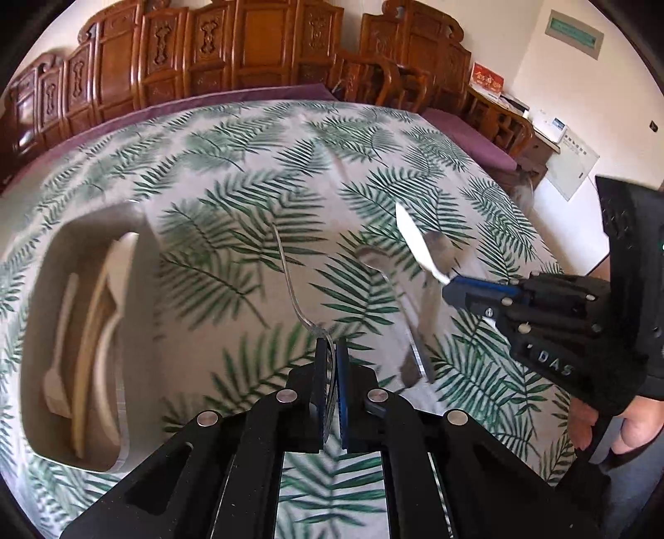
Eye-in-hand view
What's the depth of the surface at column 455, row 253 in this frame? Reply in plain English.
About 266 mm.
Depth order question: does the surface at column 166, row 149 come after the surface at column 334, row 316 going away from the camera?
yes
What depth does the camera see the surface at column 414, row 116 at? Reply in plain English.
About 557 mm from the camera.
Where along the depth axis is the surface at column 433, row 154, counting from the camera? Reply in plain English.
Estimated at 419 mm.
